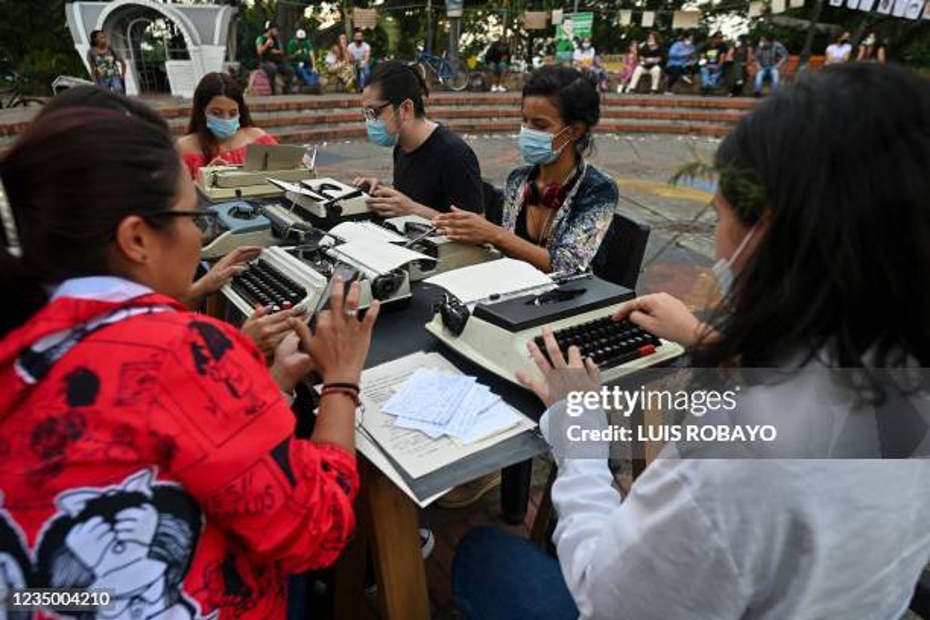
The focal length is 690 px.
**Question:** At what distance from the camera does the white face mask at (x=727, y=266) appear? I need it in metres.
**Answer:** 0.829 m.

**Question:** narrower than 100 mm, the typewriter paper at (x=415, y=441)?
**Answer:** nope

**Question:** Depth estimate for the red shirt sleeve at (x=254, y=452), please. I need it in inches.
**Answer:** I'd estimate 30.7 in.

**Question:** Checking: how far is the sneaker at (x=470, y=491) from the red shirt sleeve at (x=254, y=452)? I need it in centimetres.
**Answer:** They're about 112.4 cm apart.

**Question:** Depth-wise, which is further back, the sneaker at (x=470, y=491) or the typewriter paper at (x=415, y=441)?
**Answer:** the sneaker

